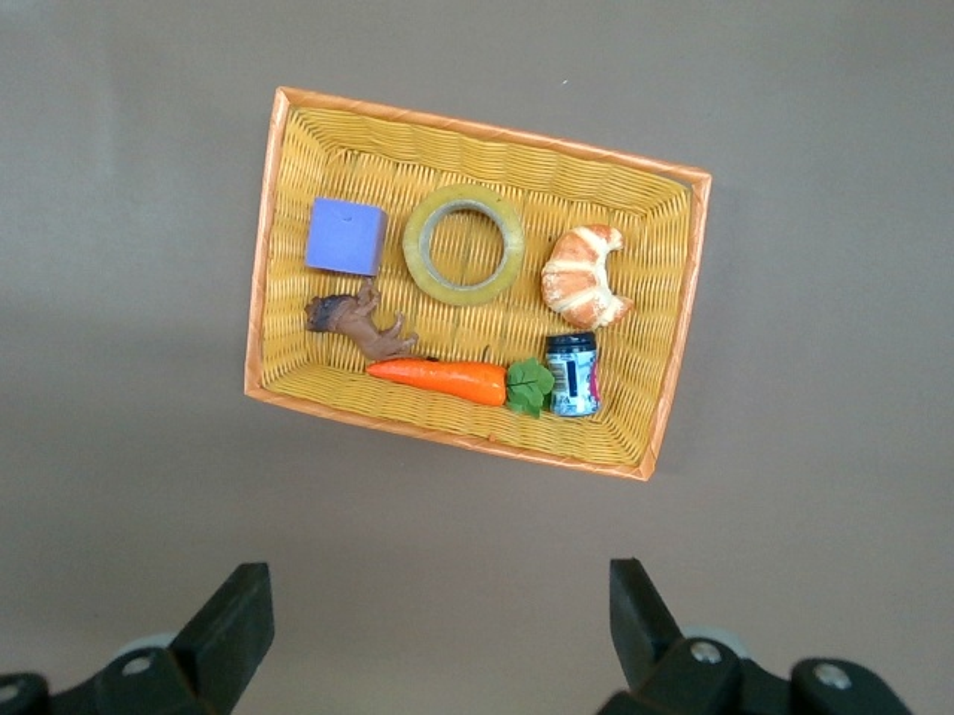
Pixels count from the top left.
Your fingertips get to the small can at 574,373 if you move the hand 4.0 in right, 0.1 in up and 15.0 in forward.
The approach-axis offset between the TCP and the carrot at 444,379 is 16.0 in.
